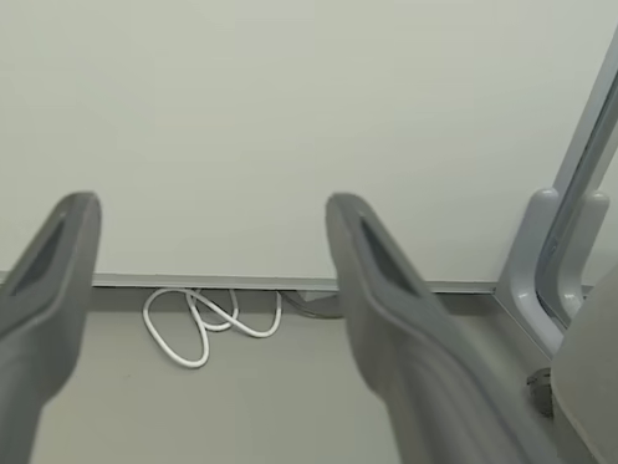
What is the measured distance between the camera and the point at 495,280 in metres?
0.950

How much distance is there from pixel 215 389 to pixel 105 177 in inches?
11.65

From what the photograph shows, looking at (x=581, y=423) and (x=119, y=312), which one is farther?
(x=119, y=312)

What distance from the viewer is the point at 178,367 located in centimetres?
78.2

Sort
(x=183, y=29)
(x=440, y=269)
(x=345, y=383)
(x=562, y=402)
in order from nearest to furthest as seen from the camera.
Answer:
(x=183, y=29)
(x=562, y=402)
(x=345, y=383)
(x=440, y=269)

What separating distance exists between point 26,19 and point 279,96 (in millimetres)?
291

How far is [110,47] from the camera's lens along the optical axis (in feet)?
2.049

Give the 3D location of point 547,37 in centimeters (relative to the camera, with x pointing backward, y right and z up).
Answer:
(-74.3, 28.5, 23.4)

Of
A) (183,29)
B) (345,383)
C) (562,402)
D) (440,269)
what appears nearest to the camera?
(183,29)

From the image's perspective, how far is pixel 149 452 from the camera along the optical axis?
0.674 m

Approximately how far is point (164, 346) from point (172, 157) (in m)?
0.259

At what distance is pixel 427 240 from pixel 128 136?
17.08 inches

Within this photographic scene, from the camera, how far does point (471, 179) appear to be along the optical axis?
2.738ft

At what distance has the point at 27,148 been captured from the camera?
0.665 m

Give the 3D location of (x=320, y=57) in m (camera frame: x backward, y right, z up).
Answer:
(-0.689, 0.013, 0.200)

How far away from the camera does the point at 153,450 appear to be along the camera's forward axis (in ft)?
2.222

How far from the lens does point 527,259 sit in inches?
36.59

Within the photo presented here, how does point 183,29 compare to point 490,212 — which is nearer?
point 183,29

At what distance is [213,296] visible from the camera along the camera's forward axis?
0.908 meters

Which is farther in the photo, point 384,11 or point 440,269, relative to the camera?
point 440,269

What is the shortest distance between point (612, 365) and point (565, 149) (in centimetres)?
32.2

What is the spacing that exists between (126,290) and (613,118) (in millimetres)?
707

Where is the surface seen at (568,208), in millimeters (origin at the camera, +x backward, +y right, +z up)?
(-906, 364, 36)
